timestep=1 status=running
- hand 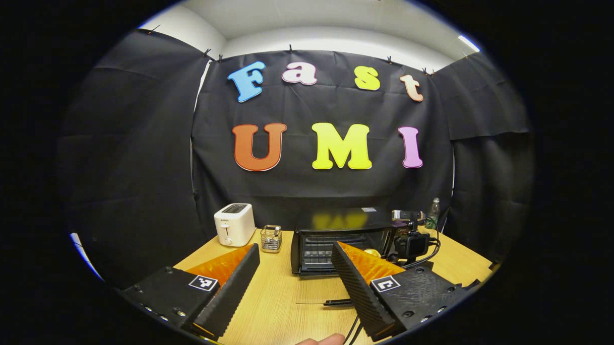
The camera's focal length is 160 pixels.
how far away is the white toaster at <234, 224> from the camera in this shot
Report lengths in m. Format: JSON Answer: {"estimate_m": 0.55}
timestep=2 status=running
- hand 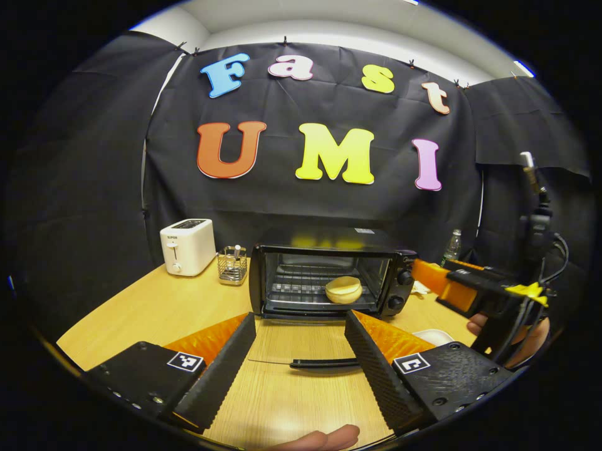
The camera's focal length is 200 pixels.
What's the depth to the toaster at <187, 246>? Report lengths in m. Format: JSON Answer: {"estimate_m": 0.53}
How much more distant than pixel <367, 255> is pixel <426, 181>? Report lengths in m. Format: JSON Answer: {"estimate_m": 0.46}
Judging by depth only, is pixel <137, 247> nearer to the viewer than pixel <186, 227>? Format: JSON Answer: {"estimate": false}
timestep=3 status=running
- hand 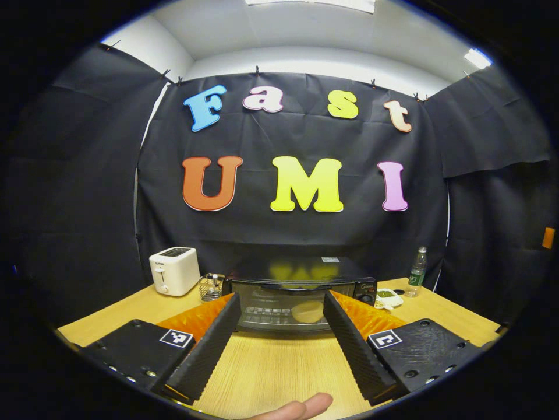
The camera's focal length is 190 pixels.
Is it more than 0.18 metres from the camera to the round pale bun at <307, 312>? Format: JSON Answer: {"estimate": true}
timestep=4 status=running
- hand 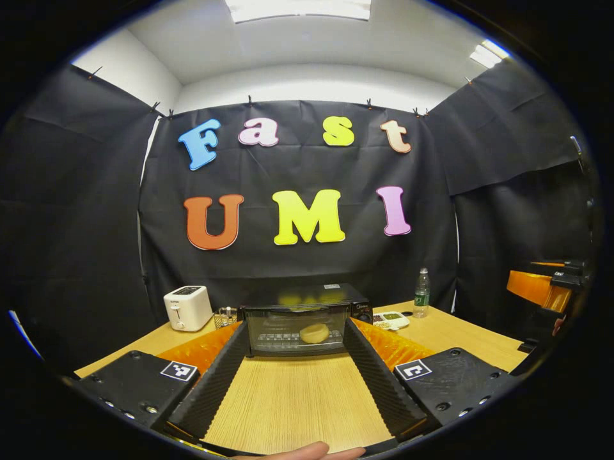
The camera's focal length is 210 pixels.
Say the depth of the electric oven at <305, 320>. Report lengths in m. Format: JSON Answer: {"estimate_m": 0.49}
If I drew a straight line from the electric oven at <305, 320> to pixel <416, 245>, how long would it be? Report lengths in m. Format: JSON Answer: {"estimate_m": 0.86}
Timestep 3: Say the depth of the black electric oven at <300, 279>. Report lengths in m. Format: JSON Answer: {"estimate_m": 0.38}
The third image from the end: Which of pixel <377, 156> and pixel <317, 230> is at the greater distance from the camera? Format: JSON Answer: {"estimate": "pixel <377, 156>"}
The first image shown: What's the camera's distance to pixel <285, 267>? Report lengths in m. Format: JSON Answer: {"estimate_m": 0.47}
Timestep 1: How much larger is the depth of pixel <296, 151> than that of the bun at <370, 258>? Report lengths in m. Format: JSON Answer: {"estimate_m": 0.80}
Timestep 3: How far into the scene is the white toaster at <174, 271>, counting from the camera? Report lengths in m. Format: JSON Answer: {"estimate_m": 0.52}
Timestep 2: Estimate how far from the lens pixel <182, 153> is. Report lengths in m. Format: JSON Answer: {"estimate_m": 0.77}
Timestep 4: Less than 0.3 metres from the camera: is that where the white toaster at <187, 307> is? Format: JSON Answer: {"estimate": false}
